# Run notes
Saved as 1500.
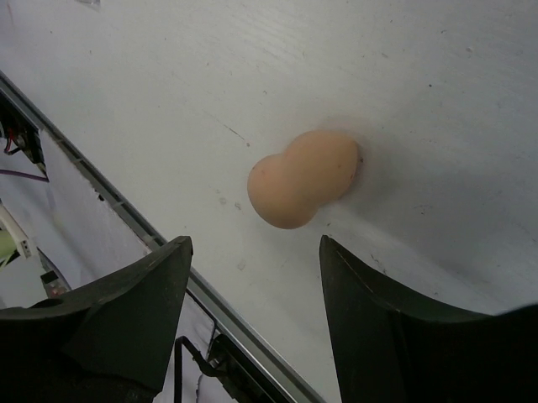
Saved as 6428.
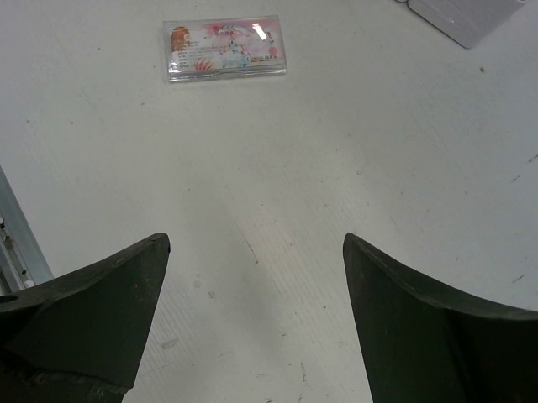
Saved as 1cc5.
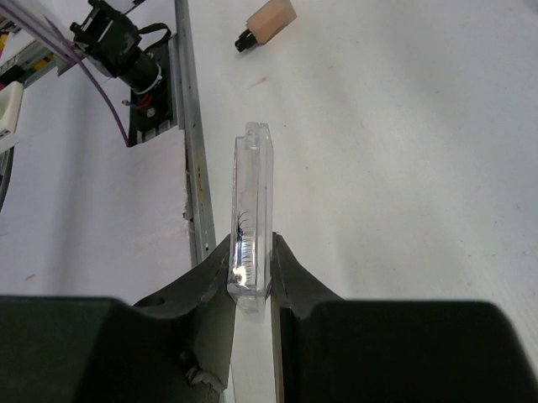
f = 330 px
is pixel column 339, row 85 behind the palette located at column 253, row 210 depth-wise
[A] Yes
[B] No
[A]
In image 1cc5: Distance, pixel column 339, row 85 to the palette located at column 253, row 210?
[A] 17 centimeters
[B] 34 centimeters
[B]
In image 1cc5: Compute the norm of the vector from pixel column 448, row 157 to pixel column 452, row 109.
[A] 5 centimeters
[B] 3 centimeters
[A]
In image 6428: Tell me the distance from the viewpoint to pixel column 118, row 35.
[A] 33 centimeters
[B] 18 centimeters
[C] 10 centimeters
[A]
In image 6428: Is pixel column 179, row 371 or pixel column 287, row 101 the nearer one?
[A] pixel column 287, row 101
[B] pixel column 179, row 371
[B]
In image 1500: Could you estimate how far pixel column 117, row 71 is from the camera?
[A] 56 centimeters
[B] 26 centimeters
[B]
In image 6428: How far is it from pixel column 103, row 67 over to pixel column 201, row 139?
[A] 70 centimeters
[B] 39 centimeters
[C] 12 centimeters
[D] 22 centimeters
[C]
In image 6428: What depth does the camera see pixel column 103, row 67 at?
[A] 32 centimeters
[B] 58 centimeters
[A]
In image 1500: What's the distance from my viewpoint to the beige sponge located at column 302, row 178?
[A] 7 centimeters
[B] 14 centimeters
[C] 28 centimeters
[B]
